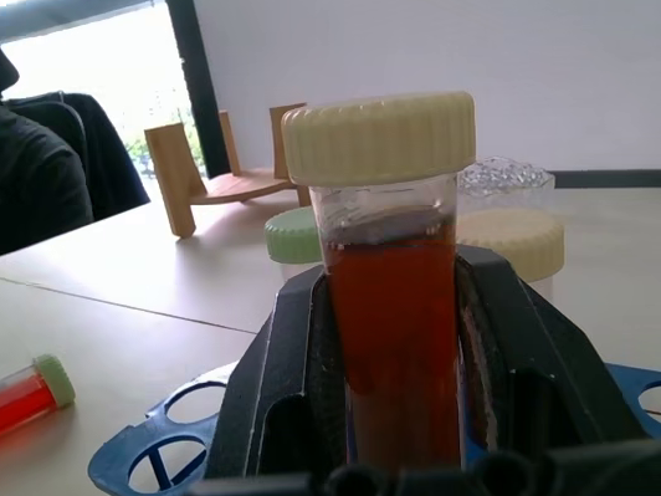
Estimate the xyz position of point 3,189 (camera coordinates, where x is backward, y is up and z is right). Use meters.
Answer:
(-0.864, 0.102, -0.574)

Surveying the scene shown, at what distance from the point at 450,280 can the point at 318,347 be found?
0.027 meters

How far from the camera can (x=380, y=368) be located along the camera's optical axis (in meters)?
0.087

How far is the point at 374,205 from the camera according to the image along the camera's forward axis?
3.08 inches

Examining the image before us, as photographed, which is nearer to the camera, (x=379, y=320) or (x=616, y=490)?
(x=616, y=490)

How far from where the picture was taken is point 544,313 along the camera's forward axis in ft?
0.236

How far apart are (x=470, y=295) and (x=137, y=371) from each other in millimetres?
296

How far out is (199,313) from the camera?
395 mm

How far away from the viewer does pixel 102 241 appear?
0.632m

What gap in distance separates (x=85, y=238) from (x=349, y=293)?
657mm

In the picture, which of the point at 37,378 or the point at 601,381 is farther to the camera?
the point at 37,378

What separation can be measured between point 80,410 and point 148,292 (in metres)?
0.182

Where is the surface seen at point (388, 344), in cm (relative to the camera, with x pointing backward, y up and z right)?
(-8.6, -1.7, 1.0)

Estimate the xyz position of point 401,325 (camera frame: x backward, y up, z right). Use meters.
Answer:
(-0.085, -0.013, 0.012)

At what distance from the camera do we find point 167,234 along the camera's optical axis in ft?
2.082

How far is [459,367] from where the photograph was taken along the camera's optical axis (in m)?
0.091

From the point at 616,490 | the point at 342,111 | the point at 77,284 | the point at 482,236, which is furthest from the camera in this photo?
the point at 77,284

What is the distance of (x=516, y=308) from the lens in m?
0.073

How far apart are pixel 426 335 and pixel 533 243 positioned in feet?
0.199

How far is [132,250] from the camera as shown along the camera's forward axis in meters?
0.586

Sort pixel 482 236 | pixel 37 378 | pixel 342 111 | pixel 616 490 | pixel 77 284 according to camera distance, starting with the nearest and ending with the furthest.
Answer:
pixel 616 490, pixel 342 111, pixel 482 236, pixel 37 378, pixel 77 284

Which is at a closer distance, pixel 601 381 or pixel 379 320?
pixel 601 381

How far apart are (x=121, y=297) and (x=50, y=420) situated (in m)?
0.184
